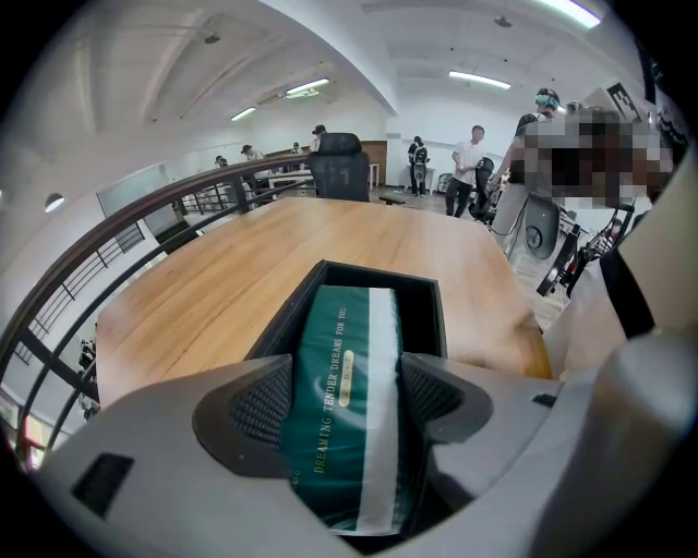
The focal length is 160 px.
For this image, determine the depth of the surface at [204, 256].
Approx. 37 centimetres.

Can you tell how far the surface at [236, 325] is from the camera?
Approx. 21 centimetres.

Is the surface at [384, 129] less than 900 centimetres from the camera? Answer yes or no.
Yes.

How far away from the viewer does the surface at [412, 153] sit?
Approx. 311 centimetres.

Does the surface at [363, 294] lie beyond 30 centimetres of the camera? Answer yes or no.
No.

